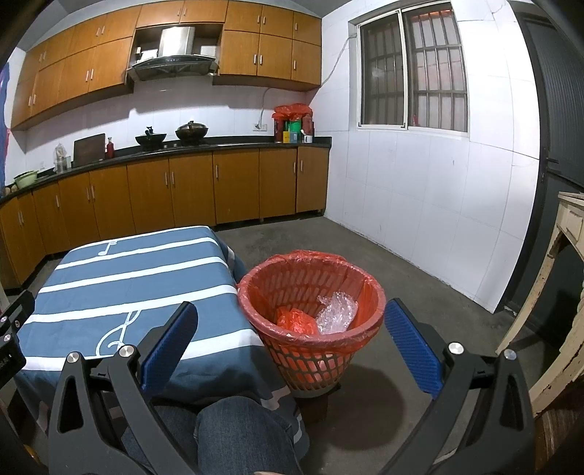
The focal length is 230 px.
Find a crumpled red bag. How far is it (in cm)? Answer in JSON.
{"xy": [295, 322], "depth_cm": 45.4}
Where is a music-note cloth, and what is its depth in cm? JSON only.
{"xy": [120, 292], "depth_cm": 36.1}
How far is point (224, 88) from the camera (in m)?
1.954
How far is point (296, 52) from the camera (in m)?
1.772
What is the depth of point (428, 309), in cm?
103.8
